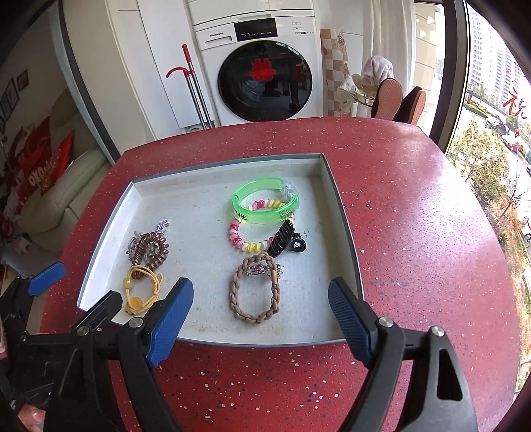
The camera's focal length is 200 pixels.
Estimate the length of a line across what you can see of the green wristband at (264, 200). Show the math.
Physical size: about 7.3 cm
Opposite edges: (232, 200), (298, 200)
Size in pixels = 298 - 232 = 66 px
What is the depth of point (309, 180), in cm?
25.7
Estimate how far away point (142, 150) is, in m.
0.42
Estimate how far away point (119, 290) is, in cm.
19.8
